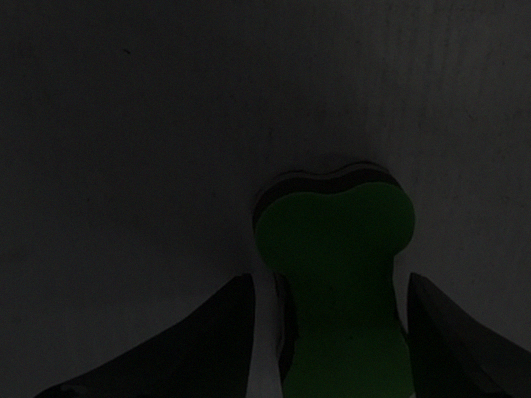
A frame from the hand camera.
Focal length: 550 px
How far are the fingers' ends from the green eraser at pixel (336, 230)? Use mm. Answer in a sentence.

The fingertips are 24 mm from the green eraser at pixel (336, 230).

